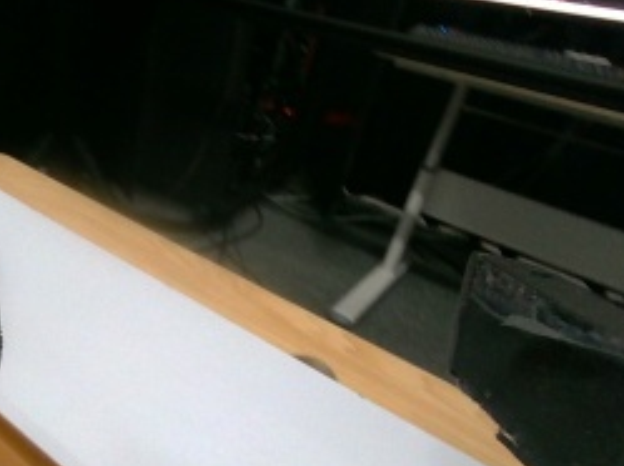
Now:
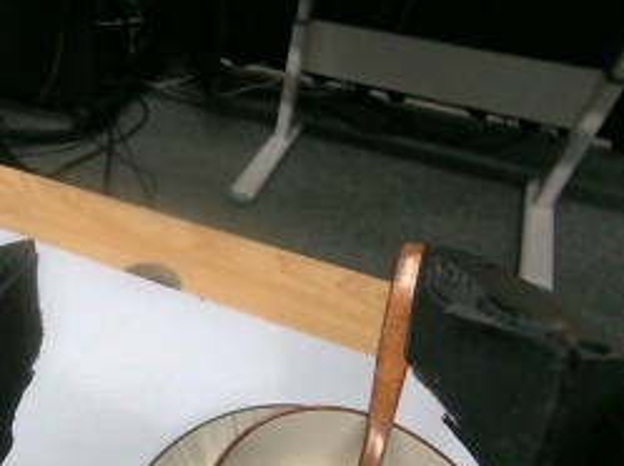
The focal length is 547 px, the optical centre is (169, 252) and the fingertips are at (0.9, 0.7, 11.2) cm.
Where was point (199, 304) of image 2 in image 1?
[360, 401]
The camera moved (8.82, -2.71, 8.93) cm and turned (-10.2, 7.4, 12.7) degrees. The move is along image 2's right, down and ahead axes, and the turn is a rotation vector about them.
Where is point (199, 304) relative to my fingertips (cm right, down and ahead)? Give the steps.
Match in image 1: (360, 401)
Lens distortion: small
Corrected for the turn = (360, 401) rotated by (10.2, -7.4, -12.7) degrees = (296, 262)
Disparity in x = 296 - 199 = 97 px
Pixels from centre = 296 - 169 = 127 px
Depth = (focal length * move right - pixels from centre * move ahead) / disparity = (547 * 8.82 - 127 * 8.93) / 97 = (4824.54 - 1134.11) / 97 = 3690.43 / 97 = 38.0 cm
Right of the camera = (x - centre x) * depth / focal length = (199 - 169) * 38.0 / 547 = 2.1 cm
Down from the camera = (y - centre y) * depth / focal length = (304 - 252) * 38.0 / 547 = 3.6 cm
From the fingertips = (right, down, depth) - fingertips = (2.1, 3.6, 38.0) - (0.9, 0.7, 11.2) = (1.2, 2.9, 26.8) cm
If I closed now, would that point be between the fingertips? no
